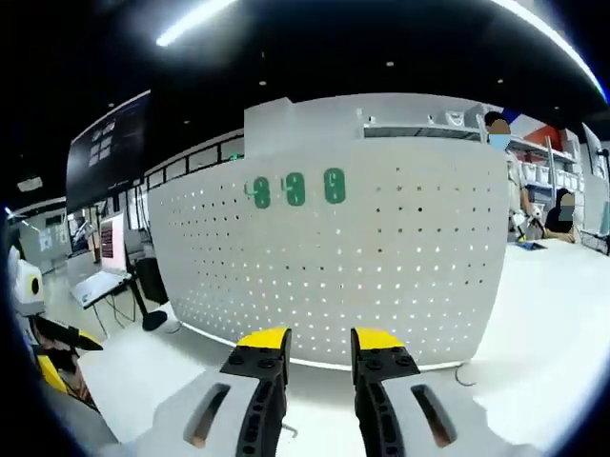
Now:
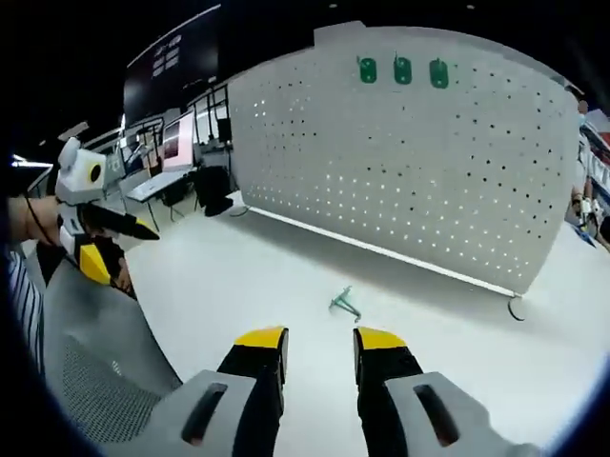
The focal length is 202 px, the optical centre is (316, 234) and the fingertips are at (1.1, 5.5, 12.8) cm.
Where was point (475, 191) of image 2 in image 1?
[408, 285]
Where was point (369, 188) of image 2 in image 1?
[294, 302]
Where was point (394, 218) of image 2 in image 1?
[327, 327]
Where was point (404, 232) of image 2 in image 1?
[341, 338]
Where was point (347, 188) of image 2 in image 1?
[272, 304]
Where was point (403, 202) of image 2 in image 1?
[332, 311]
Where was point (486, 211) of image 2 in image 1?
[424, 297]
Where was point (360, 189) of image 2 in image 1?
[286, 304]
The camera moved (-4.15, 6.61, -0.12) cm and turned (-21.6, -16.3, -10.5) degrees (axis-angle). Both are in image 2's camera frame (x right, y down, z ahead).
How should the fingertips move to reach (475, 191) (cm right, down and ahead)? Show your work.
Match in image 1: (408, 285)
Lens distortion: too large to triangulate
Depth by eye ≈ 21.6 cm
Right of the camera ≈ 22.3 cm
Down from the camera ≈ -6.0 cm
From the fingertips = (right, down, depth) − fingertips = (22.3, -6.0, 21.6) − (1.1, 5.5, 12.8) = (21.2, -11.5, 8.8) cm
Would the fingertips close on that exact spot? no
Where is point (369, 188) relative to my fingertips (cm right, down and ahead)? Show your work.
Match in image 1: (294, 302)
Lens distortion: too large to triangulate
Depth by eye ≈ 31.9 cm
Right of the camera ≈ 8.6 cm
Down from the camera ≈ -7.6 cm
From the fingertips = (right, down, depth) − fingertips = (8.6, -7.6, 31.9) − (1.1, 5.5, 12.8) = (7.5, -13.1, 19.1) cm
Would the fingertips close on that exact spot? no
